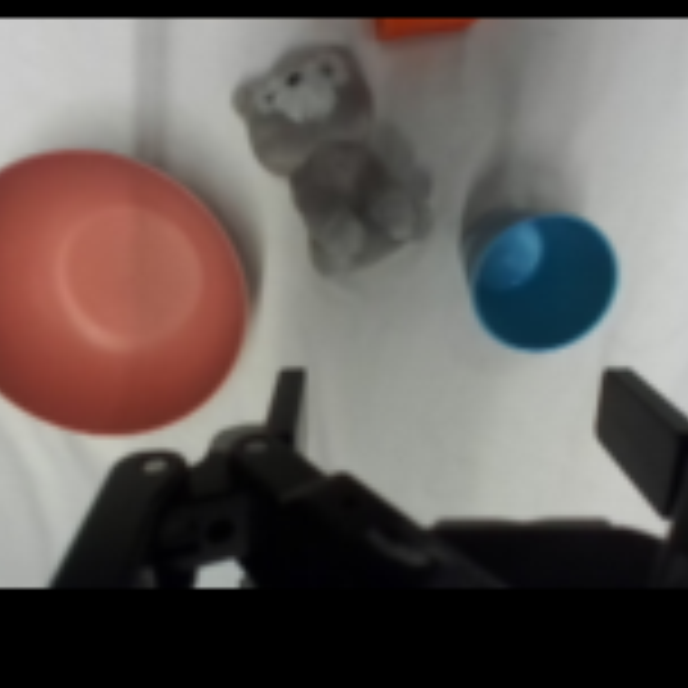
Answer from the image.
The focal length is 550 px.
lens-to-point 56,473 distance (centimetres):
43.3
point 20,513 distance from lens (centimetres):
44.7
point 255,56 ↔ point 119,124 distance (centimetres):
9.6
lens-to-point 119,124 distance (centimetres):
34.0
distance between point 74,169 and point 56,473 (centimetres):
23.9
